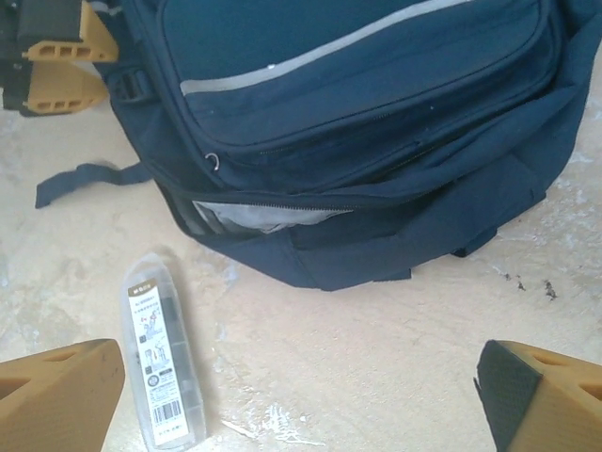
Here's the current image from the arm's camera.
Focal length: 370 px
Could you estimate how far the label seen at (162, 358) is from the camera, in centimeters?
I'd estimate 26 centimeters.
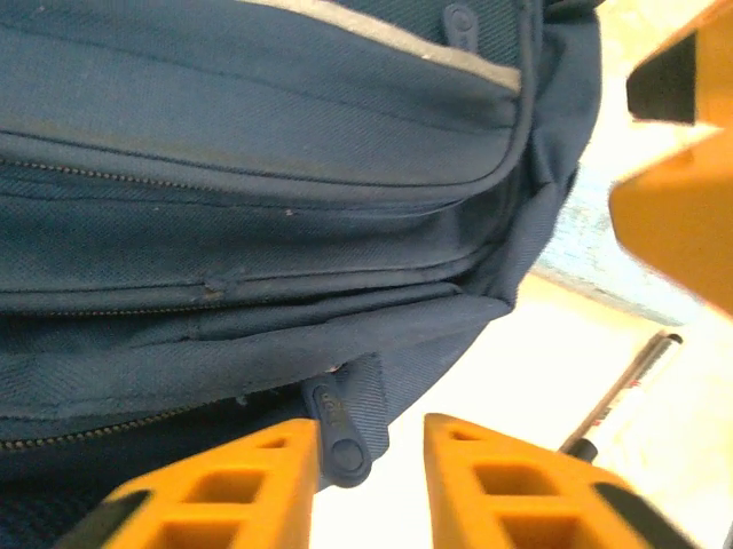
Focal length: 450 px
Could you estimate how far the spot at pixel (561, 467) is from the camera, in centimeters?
I'd estimate 7 centimeters.
